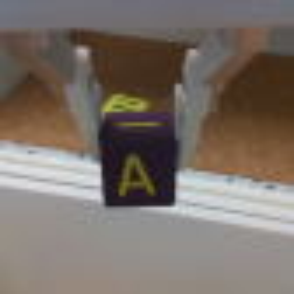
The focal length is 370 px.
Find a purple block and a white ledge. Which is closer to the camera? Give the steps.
Purple block: pixel (141, 159), depth: about 20.3 cm
White ledge: pixel (229, 194), depth: about 30.7 cm
Compare the depths: 20.3 < 30.7
Answer: purple block
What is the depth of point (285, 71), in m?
0.49
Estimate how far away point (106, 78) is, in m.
0.45
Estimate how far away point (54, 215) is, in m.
0.31
